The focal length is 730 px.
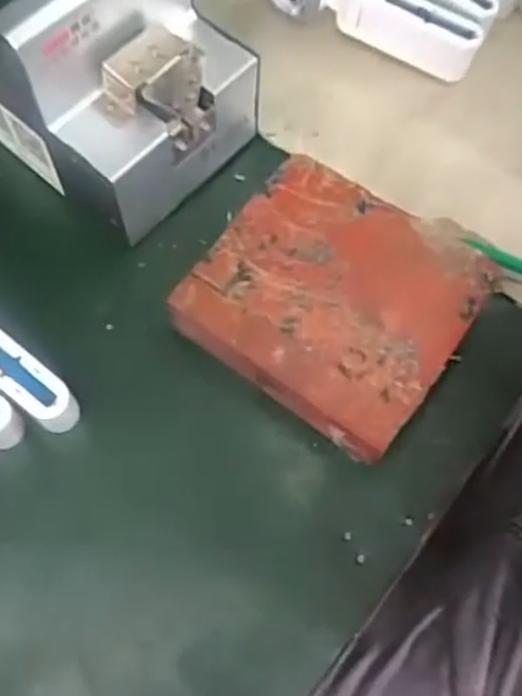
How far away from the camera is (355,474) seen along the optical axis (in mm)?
409

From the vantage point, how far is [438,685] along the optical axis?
496 mm

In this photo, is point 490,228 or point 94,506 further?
point 490,228

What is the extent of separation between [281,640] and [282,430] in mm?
106

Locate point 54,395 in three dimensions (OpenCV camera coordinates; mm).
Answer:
(-110, 25, 387)

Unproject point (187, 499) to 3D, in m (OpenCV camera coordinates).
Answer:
(-0.040, 0.081, 0.403)

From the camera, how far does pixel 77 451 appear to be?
0.410 metres

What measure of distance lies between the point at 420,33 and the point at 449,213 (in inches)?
5.26

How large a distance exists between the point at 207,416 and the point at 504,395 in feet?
0.561

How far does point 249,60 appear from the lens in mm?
417

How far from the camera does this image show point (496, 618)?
50.1cm

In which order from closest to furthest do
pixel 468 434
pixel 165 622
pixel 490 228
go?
pixel 165 622
pixel 468 434
pixel 490 228

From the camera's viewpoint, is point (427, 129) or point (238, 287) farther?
point (427, 129)

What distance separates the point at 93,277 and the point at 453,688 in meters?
0.347

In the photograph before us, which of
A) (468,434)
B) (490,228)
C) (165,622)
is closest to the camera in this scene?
(165,622)

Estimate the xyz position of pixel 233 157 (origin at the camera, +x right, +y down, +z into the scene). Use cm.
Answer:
(-1.8, -12.8, 48.1)

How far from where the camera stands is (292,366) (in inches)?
15.52

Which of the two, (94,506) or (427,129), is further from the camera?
(427,129)

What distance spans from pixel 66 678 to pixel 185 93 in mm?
315

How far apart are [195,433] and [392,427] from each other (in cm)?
10.9

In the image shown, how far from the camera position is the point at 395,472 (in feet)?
1.338

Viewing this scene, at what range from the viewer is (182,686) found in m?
0.373

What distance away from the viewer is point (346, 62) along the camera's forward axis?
516mm
